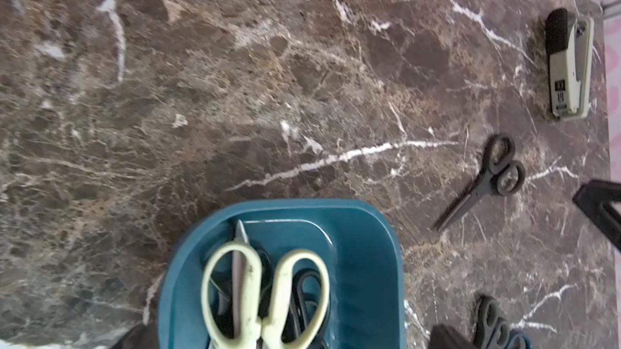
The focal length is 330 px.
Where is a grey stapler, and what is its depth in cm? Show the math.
Pixel: (570, 29)
Endpoints: (549, 63), (590, 65)
Span in the image = √((590 - 549)² + (65 - 63)²) = 41 px
Physical span ≈ 5.8 cm
Depth = focal length × physical span / span in the image = 330 × 5.8 / 41 = 46.7 cm
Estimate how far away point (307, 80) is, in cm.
28.4
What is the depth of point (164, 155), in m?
0.225
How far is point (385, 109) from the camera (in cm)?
32.6
